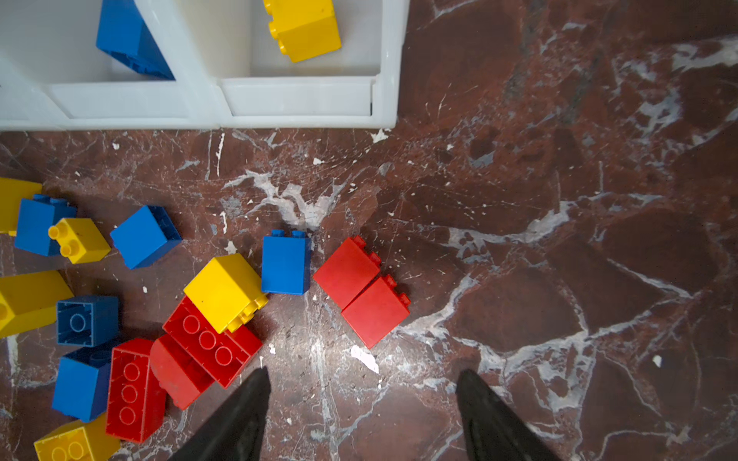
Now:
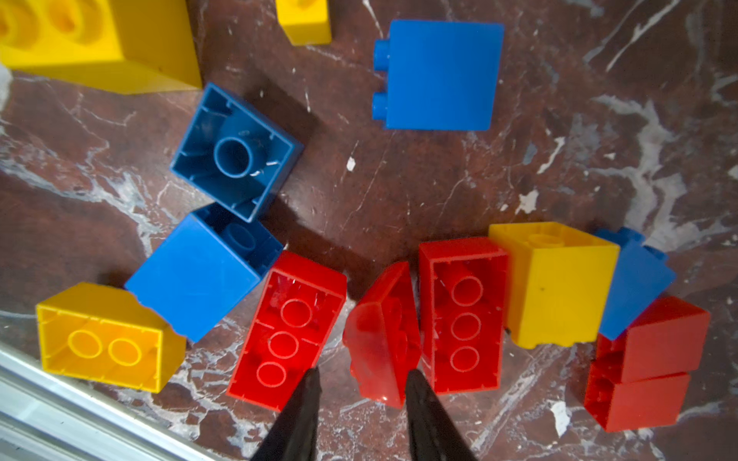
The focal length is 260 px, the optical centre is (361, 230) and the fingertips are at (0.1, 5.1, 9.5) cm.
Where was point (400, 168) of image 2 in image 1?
[165, 276]
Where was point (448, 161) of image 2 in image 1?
[183, 258]
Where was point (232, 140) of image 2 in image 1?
[75, 315]
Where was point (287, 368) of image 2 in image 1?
[134, 409]
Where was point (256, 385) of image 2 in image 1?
[122, 426]
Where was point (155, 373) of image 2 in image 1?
[90, 455]
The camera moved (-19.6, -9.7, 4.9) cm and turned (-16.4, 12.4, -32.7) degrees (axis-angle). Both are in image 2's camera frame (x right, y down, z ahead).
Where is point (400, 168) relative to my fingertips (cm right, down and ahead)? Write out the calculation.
Match in image 1: (165, 276)
Lens distortion: small
Corrected for the turn = (165, 276) rotated by (16.4, -12.4, 32.7) degrees = (75, 40)
Parallax in x = 75 - 400 = -325 px
Pixels from centre = 75 - 361 = -286 px
Depth = (focal length * move right - pixels from centre * move ahead) / parallax = (260 * (-19.6) - (-286) * 4.9) / (-325) = (-5096 - (-1401.4)) / (-325) = -3694.6 / (-325) = 11.4 cm
Right of the camera = (x - centre x) * depth / focal length = (400 - 361) * 11.4 / 260 = 1.7 cm
Down from the camera = (y - centre y) * depth / focal length = (168 - 230) * 11.4 / 260 = -2.7 cm
From the fingertips = (right, down, depth) - fingertips = (1.7, -2.7, 11.4) - (0.1, 5.1, 9.5) = (1.6, -7.8, 1.9) cm
Would the fingertips close on that exact spot? no
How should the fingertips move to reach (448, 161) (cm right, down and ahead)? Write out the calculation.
Match in image 1: (183, 258)
Lens distortion: small
Corrected for the turn = (183, 258) rotated by (16.4, -12.4, 32.7) degrees = (110, 34)
Parallax in x = 110 - 448 = -338 px
Pixels from centre = 110 - 361 = -251 px
Depth = (focal length * move right - pixels from centre * move ahead) / parallax = (260 * (-19.6) - (-251) * 4.9) / (-338) = (-5096 - (-1229.9)) / (-338) = -3866.1 / (-338) = 11.4 cm
Right of the camera ~ 3.8 cm
Down from the camera ~ -2.8 cm
From the fingertips = (right, down, depth) - fingertips = (3.8, -2.8, 11.4) - (0.1, 5.1, 9.5) = (3.7, -7.9, 1.9) cm
Would the fingertips close on that exact spot? no
